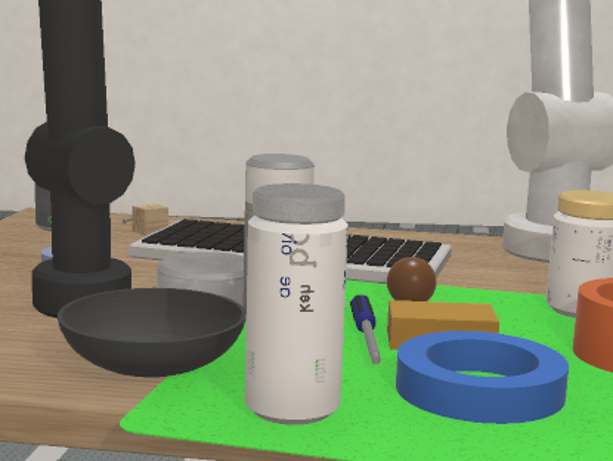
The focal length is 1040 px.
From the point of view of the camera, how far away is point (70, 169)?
80.0 cm

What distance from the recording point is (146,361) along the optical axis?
67.4cm

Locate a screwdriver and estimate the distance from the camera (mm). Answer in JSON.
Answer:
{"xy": [365, 324], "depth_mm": 804}

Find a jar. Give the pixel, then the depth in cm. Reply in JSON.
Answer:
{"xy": [587, 244], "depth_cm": 85.9}

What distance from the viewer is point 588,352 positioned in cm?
76.5

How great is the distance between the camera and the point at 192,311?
785 mm

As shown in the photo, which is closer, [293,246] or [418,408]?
[293,246]

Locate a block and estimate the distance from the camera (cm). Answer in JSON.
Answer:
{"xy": [148, 217], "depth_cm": 113.0}

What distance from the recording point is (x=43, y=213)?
3.718 ft

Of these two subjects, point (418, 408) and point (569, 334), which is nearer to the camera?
point (418, 408)

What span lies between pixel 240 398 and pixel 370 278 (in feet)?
1.03

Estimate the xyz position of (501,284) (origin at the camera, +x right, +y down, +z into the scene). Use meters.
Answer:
(0.184, 0.051, 0.983)

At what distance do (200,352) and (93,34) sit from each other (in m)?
0.28

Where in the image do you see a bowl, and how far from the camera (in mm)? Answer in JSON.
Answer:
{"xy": [151, 324], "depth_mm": 782}

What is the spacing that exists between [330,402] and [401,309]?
0.568 ft

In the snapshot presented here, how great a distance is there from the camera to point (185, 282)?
84.6 centimetres

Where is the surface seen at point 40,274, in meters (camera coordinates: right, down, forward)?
(-0.213, 0.035, 0.838)

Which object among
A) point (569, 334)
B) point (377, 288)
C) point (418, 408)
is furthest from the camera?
point (377, 288)

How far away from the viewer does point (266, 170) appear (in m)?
0.79

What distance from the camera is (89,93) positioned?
0.81 m

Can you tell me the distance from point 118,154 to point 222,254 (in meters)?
0.14
